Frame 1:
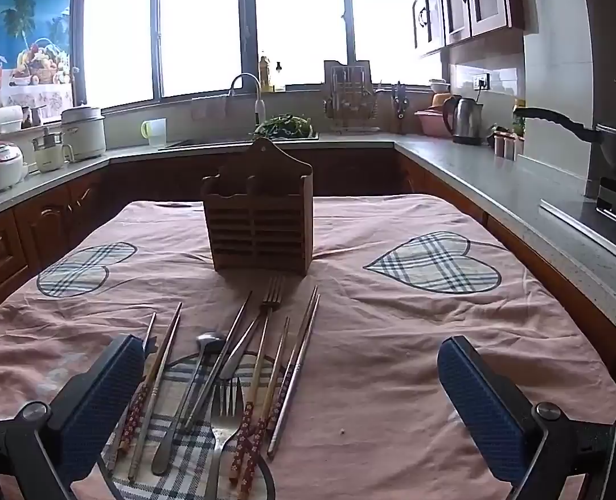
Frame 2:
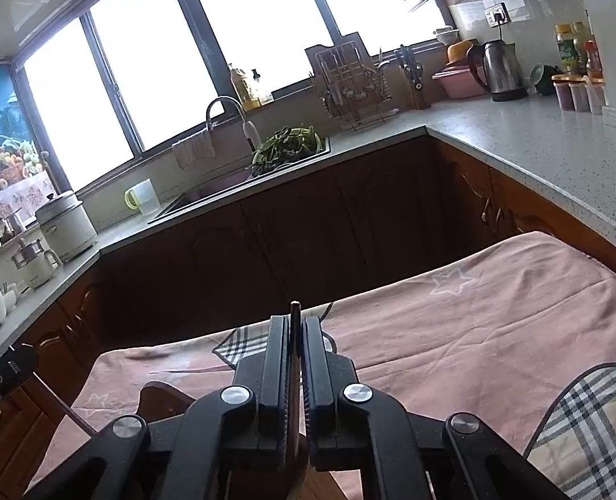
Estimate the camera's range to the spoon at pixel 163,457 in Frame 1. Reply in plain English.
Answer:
Looks like 216 millimeters.
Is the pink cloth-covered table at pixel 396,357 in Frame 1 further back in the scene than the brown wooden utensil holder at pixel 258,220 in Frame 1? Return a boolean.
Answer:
false
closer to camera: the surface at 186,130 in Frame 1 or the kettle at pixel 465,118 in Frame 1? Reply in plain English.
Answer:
The closer one is the kettle at pixel 465,118 in Frame 1.
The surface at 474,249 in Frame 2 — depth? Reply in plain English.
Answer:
Roughly 961 millimeters.
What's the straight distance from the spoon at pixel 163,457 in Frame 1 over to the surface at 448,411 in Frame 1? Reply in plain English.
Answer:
I'd say 227 millimeters.
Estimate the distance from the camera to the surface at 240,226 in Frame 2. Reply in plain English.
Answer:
1272 millimeters from the camera.
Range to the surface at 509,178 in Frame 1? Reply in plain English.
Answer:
I'd estimate 805 millimeters.
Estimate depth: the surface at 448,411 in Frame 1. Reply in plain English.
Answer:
Looks like 250 millimeters.
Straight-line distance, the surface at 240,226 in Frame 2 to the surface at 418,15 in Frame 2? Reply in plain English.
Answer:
Around 1456 millimeters.
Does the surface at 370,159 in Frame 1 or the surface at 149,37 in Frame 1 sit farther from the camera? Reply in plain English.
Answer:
That would be the surface at 149,37 in Frame 1.
